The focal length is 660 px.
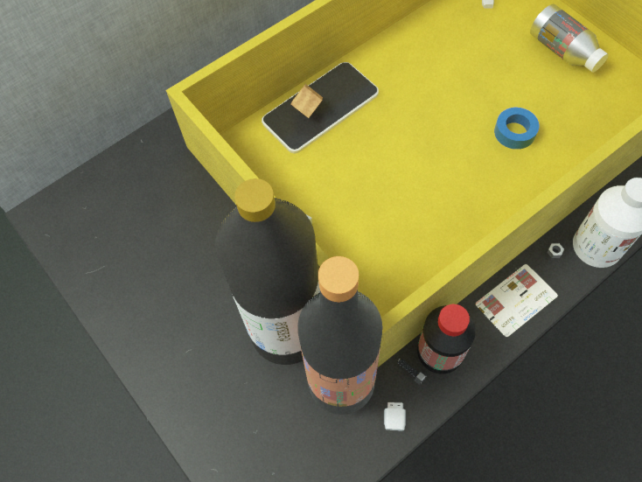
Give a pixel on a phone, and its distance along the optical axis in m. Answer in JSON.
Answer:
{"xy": [333, 109], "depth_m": 0.918}

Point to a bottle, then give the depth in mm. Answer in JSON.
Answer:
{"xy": [340, 339], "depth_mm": 550}

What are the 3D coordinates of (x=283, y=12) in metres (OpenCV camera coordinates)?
(-0.064, -0.391, 1.135)

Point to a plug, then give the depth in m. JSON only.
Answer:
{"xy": [394, 416], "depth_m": 0.728}

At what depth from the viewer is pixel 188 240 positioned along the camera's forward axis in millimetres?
846

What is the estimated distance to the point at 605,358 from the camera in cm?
154.2

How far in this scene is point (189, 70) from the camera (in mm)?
1081

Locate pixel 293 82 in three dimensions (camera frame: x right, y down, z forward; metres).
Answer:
(-0.039, -0.224, 0.939)

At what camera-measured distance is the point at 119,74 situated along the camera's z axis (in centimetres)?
98.9

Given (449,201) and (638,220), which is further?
(449,201)

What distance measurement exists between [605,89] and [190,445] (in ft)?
2.375

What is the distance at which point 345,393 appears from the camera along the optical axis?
25.72 inches

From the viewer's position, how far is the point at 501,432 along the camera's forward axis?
1.474 metres

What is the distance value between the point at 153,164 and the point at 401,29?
41.8 cm

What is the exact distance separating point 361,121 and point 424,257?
22.2 cm

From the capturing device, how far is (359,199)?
2.826ft

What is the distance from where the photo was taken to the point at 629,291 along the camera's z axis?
5.294 ft

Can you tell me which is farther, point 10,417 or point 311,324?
point 10,417

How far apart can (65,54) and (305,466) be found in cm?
62.5
